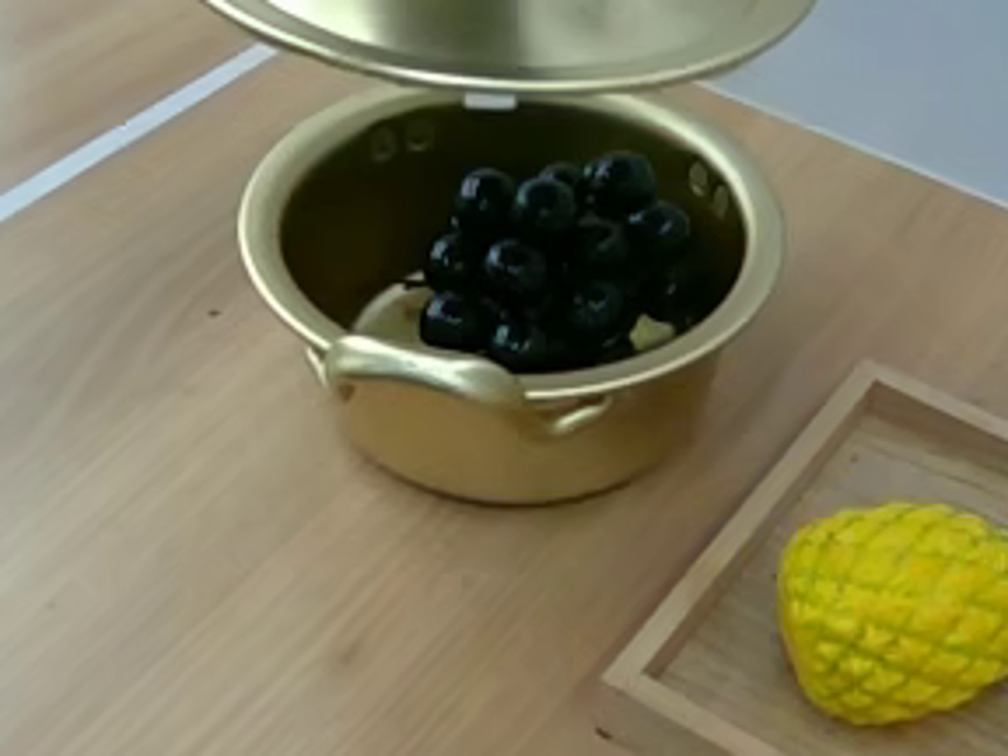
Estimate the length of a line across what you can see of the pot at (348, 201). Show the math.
Actual size ≈ 14.5 cm
Edges: (263, 294), (763, 302)
Size in pixels = √((763 − 263)² + (302 − 294)²) = 500 px
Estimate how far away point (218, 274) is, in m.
0.500
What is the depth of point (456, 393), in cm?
34.5
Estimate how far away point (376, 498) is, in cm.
43.4
